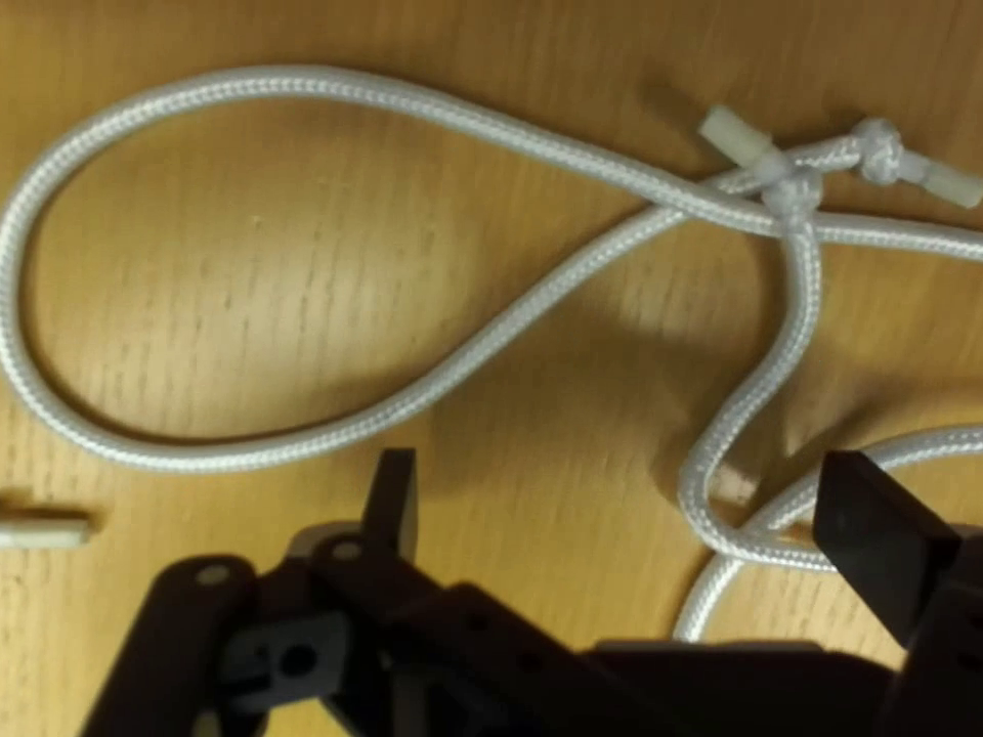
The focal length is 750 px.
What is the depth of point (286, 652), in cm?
11.1
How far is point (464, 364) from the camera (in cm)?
16.5
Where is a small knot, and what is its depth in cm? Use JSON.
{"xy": [878, 136], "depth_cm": 15.2}
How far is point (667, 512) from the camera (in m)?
0.177
